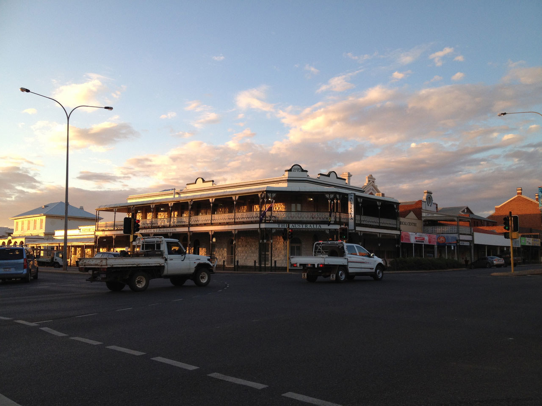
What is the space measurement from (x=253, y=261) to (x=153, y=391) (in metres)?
37.4

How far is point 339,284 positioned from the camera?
67.2ft

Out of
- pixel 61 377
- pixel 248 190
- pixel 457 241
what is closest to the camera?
pixel 61 377

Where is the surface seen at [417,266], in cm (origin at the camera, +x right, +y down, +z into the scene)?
(1331, 574, 4084)

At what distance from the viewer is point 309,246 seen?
4122 cm

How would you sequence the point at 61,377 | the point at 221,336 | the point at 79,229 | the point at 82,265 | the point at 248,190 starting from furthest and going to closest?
1. the point at 79,229
2. the point at 248,190
3. the point at 82,265
4. the point at 221,336
5. the point at 61,377

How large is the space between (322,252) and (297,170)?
20929mm

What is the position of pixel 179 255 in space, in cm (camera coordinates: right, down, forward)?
(-383, 218, 1881)

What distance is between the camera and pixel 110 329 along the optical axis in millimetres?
8875

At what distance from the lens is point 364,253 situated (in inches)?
917

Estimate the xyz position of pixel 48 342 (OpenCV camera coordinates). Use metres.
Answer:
(-3.77, 2.36, 7.62)

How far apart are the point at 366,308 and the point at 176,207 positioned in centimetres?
4161

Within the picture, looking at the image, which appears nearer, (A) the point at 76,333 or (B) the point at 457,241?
(A) the point at 76,333

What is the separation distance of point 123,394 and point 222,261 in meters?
40.6

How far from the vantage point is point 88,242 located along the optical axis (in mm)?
59594

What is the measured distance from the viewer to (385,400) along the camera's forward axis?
15.2 feet

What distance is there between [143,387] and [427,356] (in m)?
3.98

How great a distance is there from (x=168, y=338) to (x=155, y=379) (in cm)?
259

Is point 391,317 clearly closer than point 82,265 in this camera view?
Yes

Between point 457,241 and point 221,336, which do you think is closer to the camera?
point 221,336

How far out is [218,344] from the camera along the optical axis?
7.34 meters

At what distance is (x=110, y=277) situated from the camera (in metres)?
16.6

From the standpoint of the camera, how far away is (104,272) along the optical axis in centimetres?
1645
